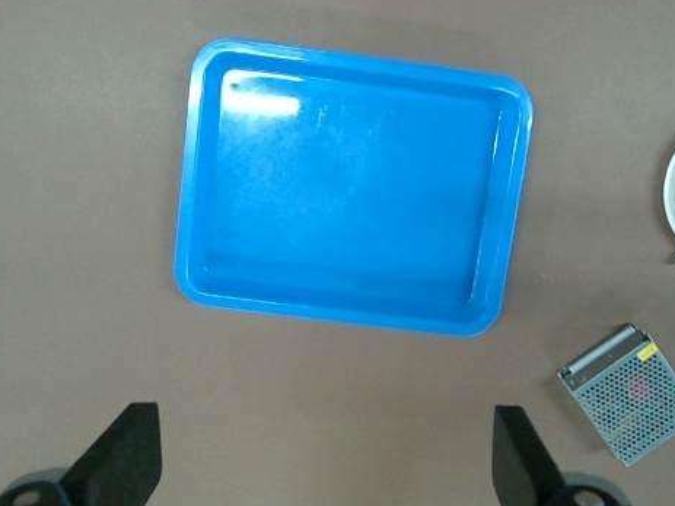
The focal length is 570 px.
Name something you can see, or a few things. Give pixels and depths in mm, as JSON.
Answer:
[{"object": "blue tray", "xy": [350, 188], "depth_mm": 581}]

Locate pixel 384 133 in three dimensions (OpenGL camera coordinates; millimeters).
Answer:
(48, 122, -569)

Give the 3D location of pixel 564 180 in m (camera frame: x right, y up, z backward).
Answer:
(0.239, 0.077, -0.579)

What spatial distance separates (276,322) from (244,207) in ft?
0.416

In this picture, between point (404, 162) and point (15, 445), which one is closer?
point (404, 162)

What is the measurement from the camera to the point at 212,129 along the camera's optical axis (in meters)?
0.564

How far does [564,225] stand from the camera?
0.588 m

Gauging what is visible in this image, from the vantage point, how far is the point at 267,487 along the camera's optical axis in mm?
646

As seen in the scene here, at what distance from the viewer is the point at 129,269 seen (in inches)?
23.54

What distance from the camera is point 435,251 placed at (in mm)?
593

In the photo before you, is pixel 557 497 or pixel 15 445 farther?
pixel 15 445

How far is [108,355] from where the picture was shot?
0.616 meters

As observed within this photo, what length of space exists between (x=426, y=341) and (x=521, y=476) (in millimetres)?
493

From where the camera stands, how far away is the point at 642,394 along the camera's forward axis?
1.934 ft

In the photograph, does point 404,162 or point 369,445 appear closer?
point 404,162

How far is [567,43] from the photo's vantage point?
551 mm

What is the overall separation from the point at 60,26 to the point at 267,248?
0.298 metres

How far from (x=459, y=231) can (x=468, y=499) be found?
1.013 feet
